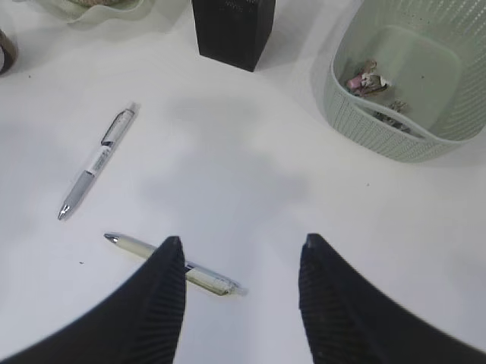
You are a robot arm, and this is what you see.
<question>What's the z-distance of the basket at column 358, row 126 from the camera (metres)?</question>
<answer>0.370 metres</answer>
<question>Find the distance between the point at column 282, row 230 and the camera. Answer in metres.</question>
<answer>0.381 metres</answer>
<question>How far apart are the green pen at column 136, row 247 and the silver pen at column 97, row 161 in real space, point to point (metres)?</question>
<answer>0.104 metres</answer>
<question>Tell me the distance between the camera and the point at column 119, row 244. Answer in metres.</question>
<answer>0.368 metres</answer>
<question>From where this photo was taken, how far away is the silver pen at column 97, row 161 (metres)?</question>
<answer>0.397 metres</answer>
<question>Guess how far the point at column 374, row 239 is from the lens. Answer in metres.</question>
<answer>0.378 metres</answer>
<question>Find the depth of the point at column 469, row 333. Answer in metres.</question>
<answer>0.348 metres</answer>
